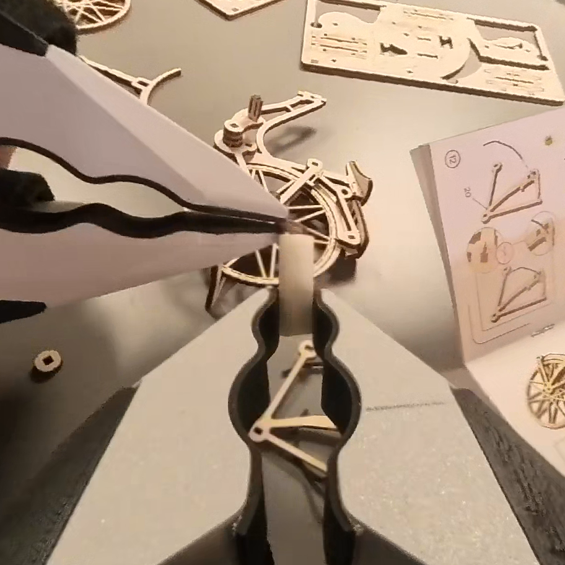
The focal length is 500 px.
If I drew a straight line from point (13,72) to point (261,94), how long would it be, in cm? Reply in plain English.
The straight-line distance between point (13,72) and point (261,94) is 20.2 centimetres.
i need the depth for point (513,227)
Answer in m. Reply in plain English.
The distance from the camera to point (513,227) is 0.198 metres.
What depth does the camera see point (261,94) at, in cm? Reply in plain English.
The camera sees point (261,94) at a depth of 30.1 centimetres.
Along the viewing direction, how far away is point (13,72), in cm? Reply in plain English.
From the viewpoint of this photo, point (13,72) is 11.3 centimetres away.
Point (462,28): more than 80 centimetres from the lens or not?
No
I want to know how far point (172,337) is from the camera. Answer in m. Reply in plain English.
Measured from the camera, point (172,337) is 0.197 metres away.
